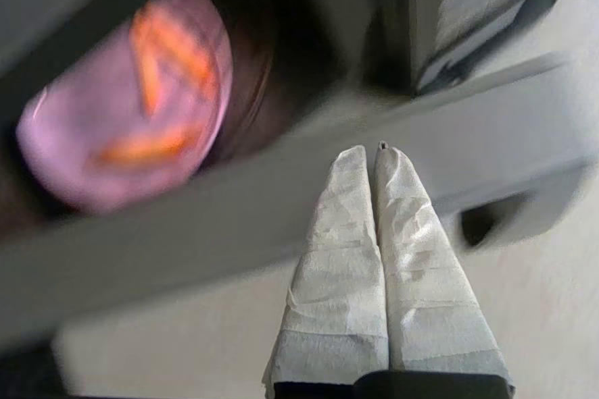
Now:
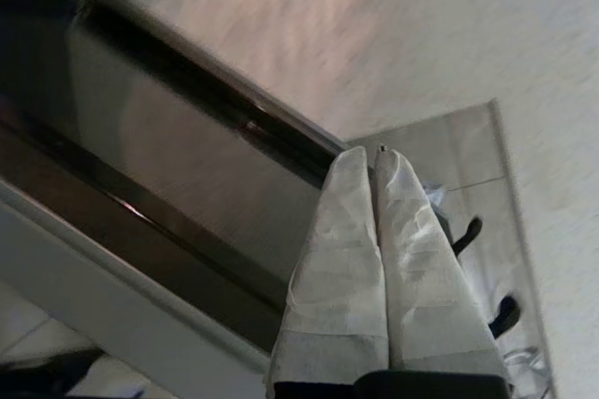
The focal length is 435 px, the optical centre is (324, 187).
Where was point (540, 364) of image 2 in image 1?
out of view
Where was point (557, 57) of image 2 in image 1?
[532, 292]
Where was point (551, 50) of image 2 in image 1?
[524, 288]
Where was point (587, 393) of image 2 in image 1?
out of view
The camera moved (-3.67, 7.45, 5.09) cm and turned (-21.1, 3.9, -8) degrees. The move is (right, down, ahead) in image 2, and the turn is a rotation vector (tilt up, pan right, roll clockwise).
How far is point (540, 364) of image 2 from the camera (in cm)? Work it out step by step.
In image 1: out of view, so can't triangulate
Depth by eye: about 42.8 cm
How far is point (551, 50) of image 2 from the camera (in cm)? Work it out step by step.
In image 1: (524, 288)
Lens distortion: small
Without the rotation = (524, 288) rotated by (21.1, -3.9, 8) degrees = (480, 149)
Parallax in y = 149 - 50 = 99 px
Pixels from centre = 149 - 187 = -38 px
Depth = (focal length * move down - pixels from centre * move ahead) / parallax = (435 * 7.45 - (-38) * 5.09) / 99 = (3240.75 - (-193.42)) / 99 = 3434.17 / 99 = 34.7 cm
